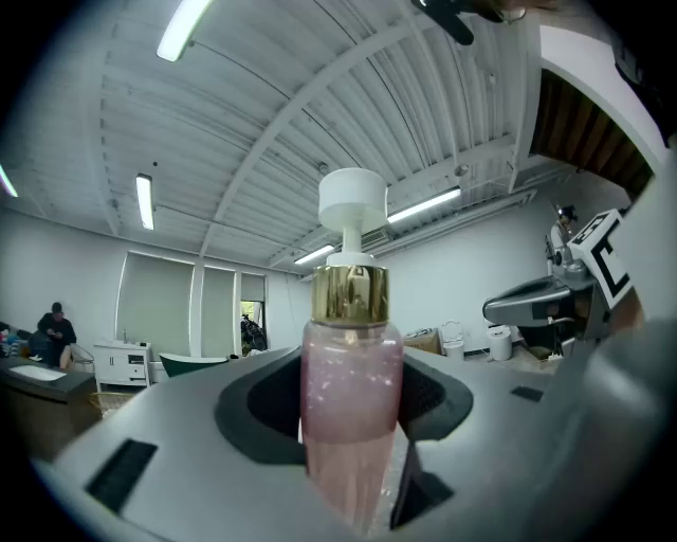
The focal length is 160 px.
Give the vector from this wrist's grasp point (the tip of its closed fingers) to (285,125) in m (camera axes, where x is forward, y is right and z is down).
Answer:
(0.955, -0.496, -1.309)

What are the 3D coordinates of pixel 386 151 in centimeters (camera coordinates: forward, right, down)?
(161.6, 54.1, -140.7)

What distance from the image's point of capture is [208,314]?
9.292ft

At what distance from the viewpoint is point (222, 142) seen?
3.717ft

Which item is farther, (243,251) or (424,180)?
(243,251)

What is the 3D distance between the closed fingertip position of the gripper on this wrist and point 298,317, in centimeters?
473.0

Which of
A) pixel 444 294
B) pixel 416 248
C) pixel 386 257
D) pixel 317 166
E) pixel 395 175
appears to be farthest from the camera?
pixel 386 257

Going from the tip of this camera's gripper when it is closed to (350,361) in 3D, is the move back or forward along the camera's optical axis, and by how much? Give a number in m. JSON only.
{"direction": "back", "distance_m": 0.024}

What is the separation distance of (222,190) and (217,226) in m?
0.689

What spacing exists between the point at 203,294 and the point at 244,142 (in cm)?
320.4

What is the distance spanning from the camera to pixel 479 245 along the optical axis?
2.473 metres

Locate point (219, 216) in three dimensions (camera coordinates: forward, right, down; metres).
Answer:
(1.938, -1.774, -0.777)

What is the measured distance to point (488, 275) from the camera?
231.2 centimetres

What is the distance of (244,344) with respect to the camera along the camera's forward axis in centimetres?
324.7

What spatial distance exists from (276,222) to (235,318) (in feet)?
8.082

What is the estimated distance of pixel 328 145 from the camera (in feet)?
4.825

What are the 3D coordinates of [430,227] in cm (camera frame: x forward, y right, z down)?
(279.6, 171.0, -82.2)

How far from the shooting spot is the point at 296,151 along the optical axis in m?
1.477

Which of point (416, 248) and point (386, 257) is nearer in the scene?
point (416, 248)

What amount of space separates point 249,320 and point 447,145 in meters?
4.931

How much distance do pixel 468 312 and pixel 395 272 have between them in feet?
5.602

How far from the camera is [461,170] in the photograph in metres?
1.423

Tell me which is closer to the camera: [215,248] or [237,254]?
[215,248]

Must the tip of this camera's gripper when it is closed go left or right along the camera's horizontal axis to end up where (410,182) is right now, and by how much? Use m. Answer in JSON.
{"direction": "right", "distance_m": 0.955}

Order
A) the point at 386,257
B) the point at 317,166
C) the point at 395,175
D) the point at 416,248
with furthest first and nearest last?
the point at 386,257 → the point at 416,248 → the point at 395,175 → the point at 317,166

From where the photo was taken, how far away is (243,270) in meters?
3.722

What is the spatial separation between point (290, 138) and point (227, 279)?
341.6 centimetres
